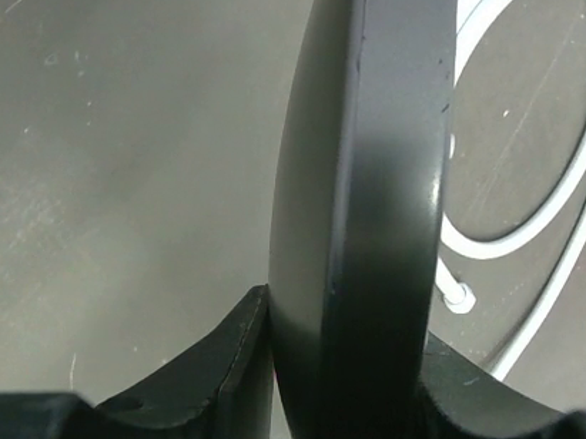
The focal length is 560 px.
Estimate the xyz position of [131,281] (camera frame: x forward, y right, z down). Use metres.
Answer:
(0.296, -0.084, 0.033)

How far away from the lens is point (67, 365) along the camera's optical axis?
0.959ft

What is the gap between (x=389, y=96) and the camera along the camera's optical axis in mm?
73

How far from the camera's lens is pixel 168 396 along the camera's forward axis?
77 mm

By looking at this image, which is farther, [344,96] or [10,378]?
[10,378]

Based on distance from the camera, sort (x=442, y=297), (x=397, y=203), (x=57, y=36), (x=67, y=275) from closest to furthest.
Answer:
(x=397, y=203) → (x=57, y=36) → (x=67, y=275) → (x=442, y=297)

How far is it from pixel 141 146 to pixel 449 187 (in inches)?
9.45

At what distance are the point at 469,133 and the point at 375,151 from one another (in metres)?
0.36

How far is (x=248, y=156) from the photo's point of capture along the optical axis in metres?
0.31

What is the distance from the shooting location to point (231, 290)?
0.34 m

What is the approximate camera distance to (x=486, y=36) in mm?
381

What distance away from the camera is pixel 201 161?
11.57 inches

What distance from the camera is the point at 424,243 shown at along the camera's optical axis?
74 millimetres

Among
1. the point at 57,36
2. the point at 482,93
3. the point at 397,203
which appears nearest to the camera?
the point at 397,203

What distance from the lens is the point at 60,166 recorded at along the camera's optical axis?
0.26 m

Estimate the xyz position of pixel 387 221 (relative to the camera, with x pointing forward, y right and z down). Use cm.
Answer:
(7.3, 1.3, 0.0)

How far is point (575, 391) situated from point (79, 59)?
28.88 inches

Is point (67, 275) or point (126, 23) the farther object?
point (67, 275)

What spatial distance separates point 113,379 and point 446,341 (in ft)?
0.98

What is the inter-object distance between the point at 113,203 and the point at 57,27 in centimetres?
8.3

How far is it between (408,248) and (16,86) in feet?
0.70

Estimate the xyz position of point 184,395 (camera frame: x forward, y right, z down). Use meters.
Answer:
(0.078, -0.015, 0.025)
